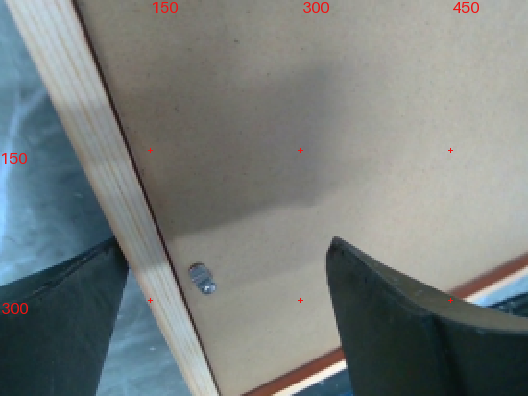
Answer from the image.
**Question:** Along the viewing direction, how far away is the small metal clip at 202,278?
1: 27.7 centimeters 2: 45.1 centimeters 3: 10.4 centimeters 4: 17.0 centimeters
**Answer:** 4

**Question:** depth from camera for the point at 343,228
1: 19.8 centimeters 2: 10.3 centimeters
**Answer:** 1

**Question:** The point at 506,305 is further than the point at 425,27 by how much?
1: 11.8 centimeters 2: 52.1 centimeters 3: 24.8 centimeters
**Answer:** 3

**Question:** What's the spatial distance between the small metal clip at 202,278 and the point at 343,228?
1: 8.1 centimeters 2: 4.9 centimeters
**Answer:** 1

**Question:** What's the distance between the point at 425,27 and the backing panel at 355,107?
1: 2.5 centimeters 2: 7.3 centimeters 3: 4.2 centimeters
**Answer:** 3

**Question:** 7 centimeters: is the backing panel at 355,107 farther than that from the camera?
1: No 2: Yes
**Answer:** 2

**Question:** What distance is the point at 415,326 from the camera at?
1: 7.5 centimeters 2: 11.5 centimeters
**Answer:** 1

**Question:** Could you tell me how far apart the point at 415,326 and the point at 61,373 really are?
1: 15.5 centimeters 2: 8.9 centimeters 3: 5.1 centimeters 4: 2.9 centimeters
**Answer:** 2

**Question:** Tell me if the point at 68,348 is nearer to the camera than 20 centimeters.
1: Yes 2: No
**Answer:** 1

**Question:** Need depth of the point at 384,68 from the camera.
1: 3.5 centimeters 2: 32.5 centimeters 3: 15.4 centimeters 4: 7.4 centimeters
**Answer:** 3

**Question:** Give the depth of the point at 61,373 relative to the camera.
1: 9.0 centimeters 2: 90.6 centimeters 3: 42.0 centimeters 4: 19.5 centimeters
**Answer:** 1

